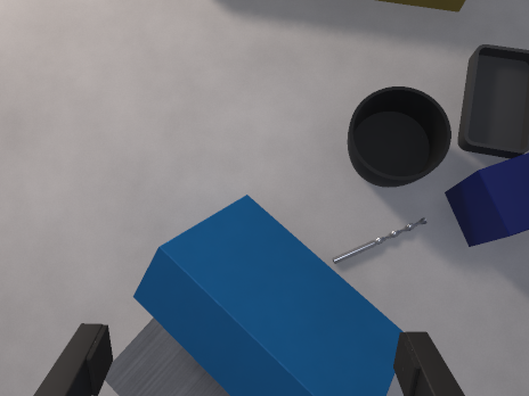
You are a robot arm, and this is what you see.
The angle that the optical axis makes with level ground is 77°.
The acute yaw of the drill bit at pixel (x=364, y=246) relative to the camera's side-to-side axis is 24°.
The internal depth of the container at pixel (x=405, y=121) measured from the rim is 2.4 cm.
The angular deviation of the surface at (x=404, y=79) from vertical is 90°.
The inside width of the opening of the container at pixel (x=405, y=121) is 5.1 cm.
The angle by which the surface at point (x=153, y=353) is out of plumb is 90°.
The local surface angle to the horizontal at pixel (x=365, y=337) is 49°.
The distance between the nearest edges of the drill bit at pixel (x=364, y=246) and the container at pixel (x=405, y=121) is 2.2 cm.
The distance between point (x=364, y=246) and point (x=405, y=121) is 8.1 cm.
